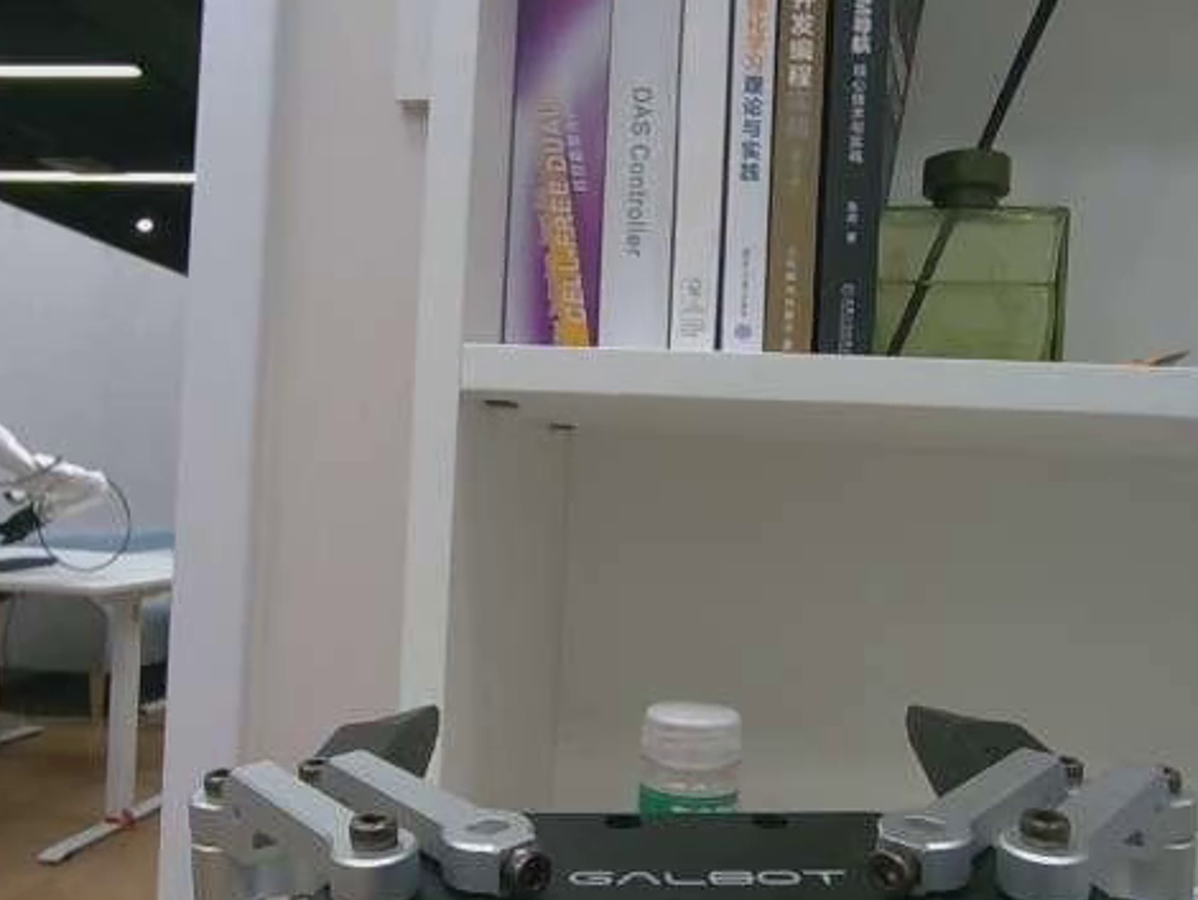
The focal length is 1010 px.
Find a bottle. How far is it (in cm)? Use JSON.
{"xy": [689, 738], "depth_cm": 39.4}
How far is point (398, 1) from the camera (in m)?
0.648
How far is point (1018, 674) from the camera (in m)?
0.586
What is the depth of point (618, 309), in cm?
43.8
